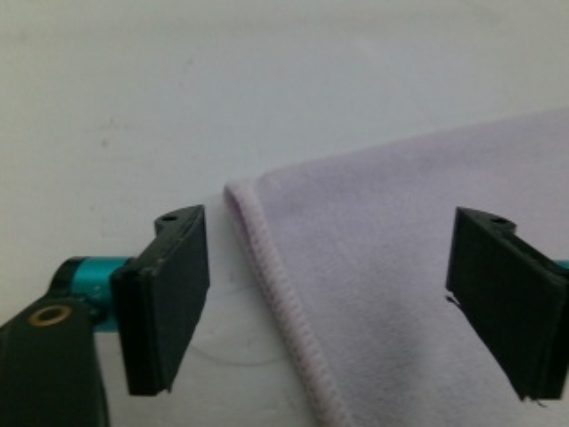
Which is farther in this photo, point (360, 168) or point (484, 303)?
point (360, 168)

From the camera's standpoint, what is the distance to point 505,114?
0.210 metres

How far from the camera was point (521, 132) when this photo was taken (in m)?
0.203

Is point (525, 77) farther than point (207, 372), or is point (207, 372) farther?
point (525, 77)

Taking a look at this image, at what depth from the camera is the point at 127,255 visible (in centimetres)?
12.0

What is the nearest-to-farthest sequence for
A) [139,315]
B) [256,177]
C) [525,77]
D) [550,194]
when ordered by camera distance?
[139,315] < [256,177] < [550,194] < [525,77]

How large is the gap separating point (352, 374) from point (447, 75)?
0.604 ft

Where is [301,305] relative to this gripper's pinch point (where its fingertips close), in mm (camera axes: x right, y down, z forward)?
(-6, 21, 7)

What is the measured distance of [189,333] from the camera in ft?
0.274

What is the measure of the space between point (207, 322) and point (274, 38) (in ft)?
0.524

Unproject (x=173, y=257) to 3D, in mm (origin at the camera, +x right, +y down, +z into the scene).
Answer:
(-22, 9, 76)

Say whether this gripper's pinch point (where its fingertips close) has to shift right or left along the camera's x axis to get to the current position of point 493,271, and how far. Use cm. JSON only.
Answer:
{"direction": "right", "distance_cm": 3.4}

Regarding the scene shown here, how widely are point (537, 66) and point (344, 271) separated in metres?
0.225

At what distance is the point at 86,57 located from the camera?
170 mm

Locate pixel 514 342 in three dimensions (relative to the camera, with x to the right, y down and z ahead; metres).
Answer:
(0.045, 0.025, 0.074)

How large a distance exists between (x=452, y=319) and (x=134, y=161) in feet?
0.410

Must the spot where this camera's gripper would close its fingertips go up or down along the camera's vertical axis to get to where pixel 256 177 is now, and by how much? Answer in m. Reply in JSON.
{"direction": "up", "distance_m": 0.021}

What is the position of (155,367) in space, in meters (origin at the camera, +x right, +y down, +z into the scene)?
(-0.022, 0.027, 0.067)

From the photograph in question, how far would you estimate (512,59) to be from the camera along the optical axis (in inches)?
9.88

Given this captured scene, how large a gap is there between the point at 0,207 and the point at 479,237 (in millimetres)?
138

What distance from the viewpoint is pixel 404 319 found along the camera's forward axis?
0.412ft

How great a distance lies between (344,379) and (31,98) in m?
0.153

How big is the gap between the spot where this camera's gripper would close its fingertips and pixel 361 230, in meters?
0.035

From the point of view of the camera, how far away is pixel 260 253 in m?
0.124

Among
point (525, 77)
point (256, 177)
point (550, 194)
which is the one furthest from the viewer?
point (525, 77)

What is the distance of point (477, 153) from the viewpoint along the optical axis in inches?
7.26

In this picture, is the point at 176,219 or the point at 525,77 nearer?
the point at 176,219
